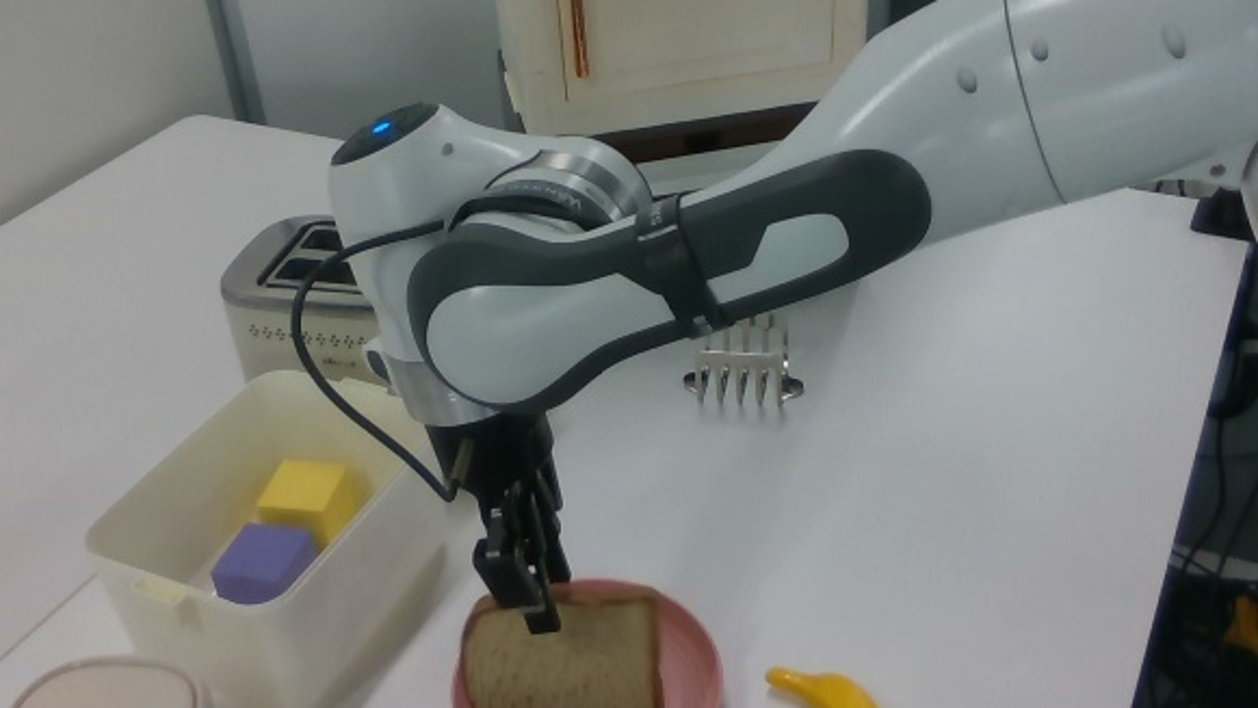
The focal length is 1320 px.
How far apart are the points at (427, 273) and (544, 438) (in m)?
0.207
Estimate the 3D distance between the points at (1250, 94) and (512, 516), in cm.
46.8
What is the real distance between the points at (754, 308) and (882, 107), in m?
0.106
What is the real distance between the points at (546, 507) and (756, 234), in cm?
34.8
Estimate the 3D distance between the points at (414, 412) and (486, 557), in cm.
9.8
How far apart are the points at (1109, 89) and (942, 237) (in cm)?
9.5
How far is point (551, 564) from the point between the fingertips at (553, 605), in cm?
2.8
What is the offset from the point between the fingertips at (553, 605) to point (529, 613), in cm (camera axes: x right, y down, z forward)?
-1.5, -0.4, -4.0
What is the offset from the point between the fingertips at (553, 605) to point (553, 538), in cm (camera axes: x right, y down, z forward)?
0.0, -4.5, 0.2
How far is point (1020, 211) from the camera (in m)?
0.600
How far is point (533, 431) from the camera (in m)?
0.803
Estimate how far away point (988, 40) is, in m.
0.572
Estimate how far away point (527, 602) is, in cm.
82.4
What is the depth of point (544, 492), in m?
0.859
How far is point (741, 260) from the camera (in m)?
0.589
